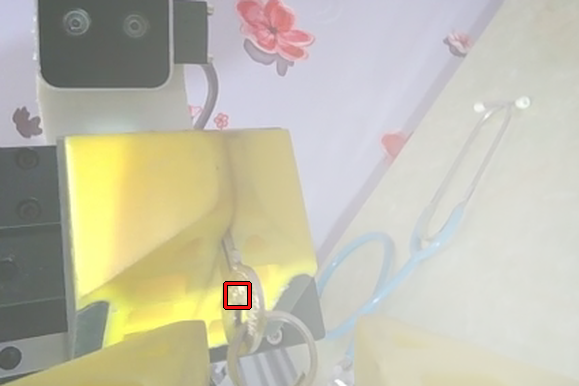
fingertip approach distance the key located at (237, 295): 1 cm.
